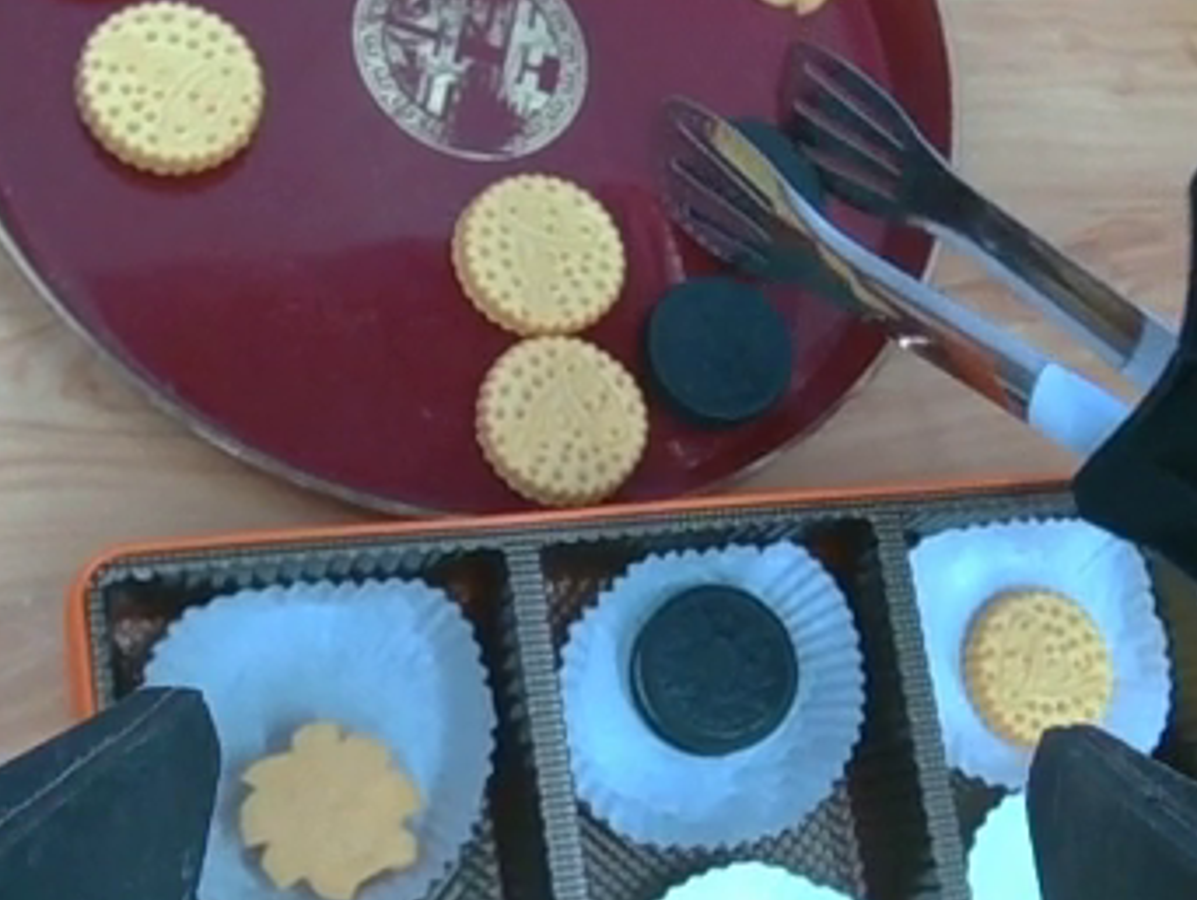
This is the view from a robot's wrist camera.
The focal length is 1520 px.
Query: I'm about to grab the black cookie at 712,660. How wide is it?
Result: ~1.8 inches.
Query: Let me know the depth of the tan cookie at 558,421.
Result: ~16.5 inches.
